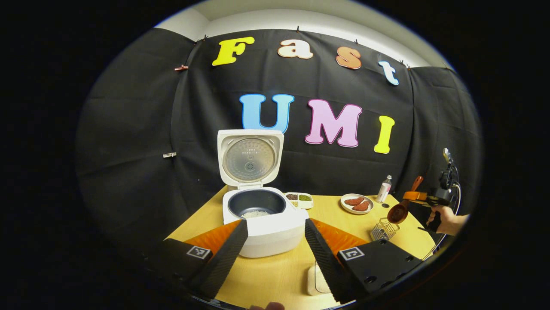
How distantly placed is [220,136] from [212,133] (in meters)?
0.46

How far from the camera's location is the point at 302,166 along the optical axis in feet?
2.69

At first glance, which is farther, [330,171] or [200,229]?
[330,171]

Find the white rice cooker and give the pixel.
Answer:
(264, 215)

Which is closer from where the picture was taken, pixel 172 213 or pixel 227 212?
pixel 227 212

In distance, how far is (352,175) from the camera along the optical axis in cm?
78.7

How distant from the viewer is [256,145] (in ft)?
1.54

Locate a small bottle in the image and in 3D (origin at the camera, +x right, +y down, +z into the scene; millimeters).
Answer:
(383, 188), at (643, 207, 606)

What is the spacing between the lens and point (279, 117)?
0.76 metres

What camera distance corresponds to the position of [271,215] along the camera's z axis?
1.095ft

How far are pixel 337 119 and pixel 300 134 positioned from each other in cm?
25.4

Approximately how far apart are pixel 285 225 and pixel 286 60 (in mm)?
946

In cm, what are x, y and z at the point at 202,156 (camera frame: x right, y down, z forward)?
(-49.2, -0.8, 83.2)

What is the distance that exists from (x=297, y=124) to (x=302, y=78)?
338 mm

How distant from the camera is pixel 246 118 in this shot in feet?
2.50

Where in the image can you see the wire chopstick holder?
(383, 230)

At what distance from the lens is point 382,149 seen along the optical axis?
730 mm

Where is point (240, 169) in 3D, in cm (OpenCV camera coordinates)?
(-12.9, 4.8, 49.9)

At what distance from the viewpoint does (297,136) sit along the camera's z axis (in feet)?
2.56

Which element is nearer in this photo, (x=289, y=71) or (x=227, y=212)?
(x=227, y=212)

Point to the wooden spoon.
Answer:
[399,211]
